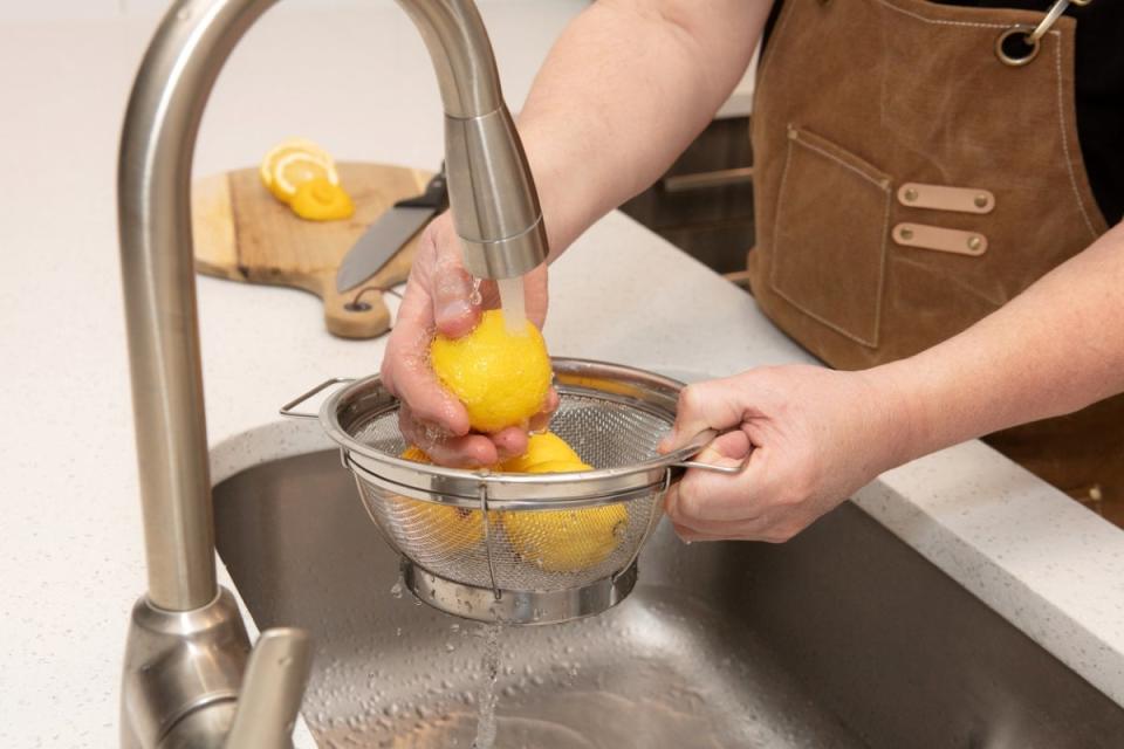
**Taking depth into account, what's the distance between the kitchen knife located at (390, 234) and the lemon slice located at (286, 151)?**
It comes to 181 millimeters.

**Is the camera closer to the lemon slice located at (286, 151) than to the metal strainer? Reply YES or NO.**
NO

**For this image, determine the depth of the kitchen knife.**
Roughly 1640 millimeters.

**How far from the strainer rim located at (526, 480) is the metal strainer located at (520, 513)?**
52 millimeters or so.

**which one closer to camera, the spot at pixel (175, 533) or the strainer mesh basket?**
The spot at pixel (175, 533) is closer.

